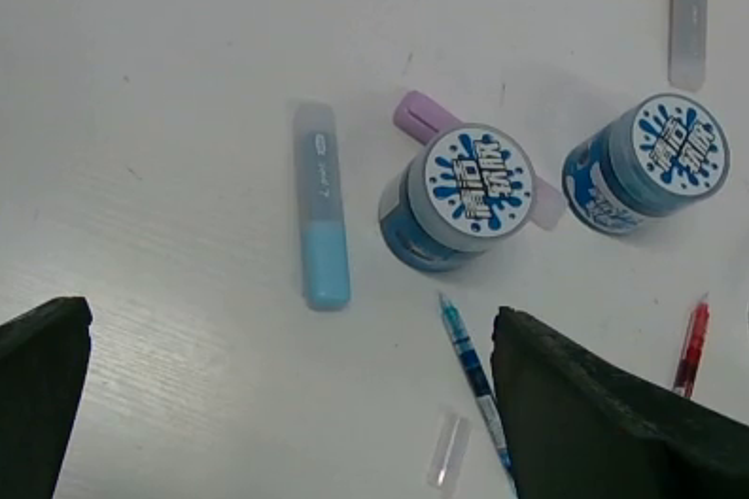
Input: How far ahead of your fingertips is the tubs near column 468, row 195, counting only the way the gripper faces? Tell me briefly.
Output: The tubs near column 468, row 195: 6.7in.
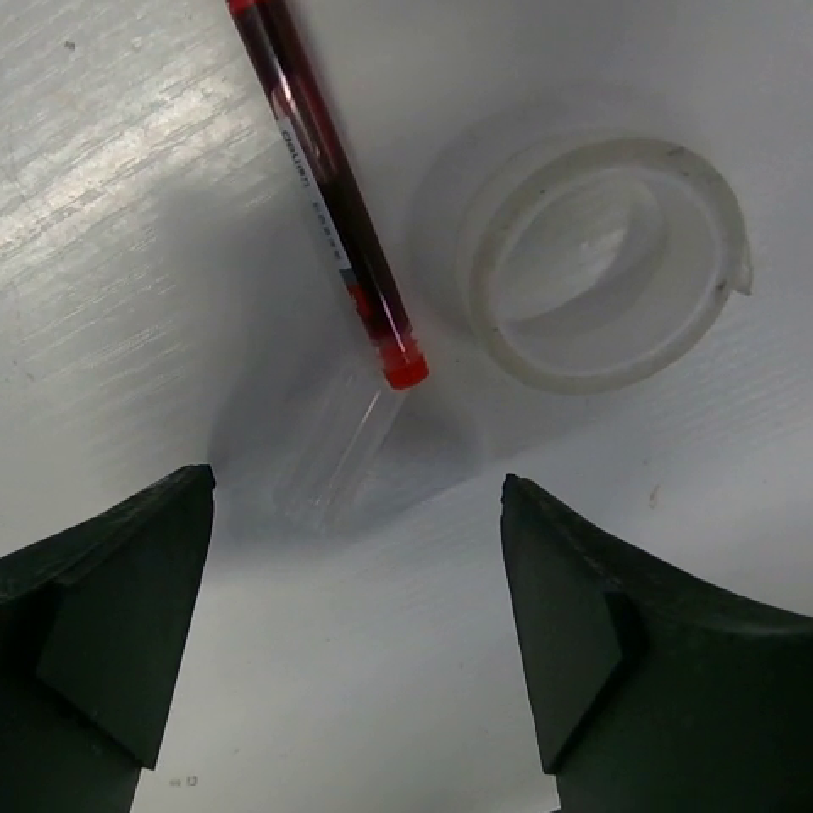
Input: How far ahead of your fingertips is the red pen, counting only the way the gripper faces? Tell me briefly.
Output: The red pen: 1.2in.
